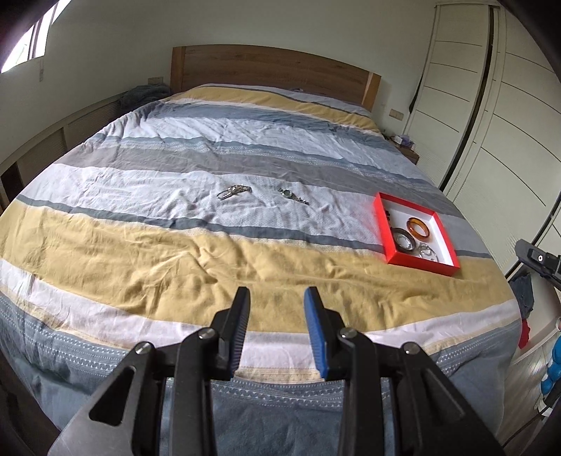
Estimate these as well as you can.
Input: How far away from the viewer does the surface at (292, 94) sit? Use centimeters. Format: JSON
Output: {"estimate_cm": 134.1}
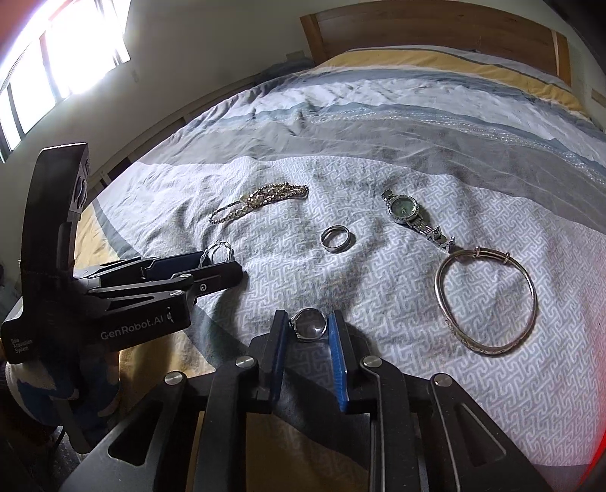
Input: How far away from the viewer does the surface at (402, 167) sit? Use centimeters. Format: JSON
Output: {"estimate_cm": 17.8}
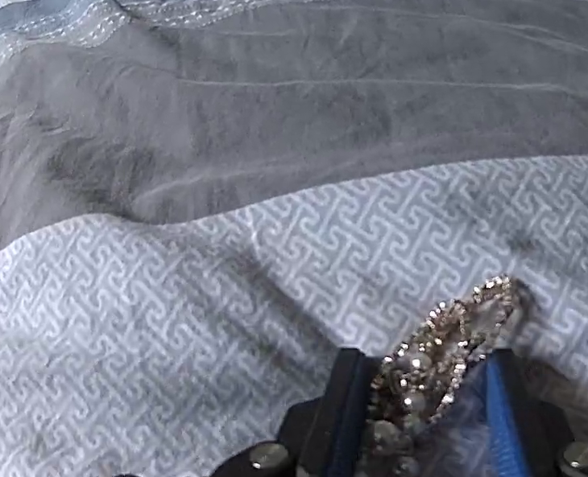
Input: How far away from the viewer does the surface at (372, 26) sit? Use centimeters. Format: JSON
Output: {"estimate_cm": 21.1}
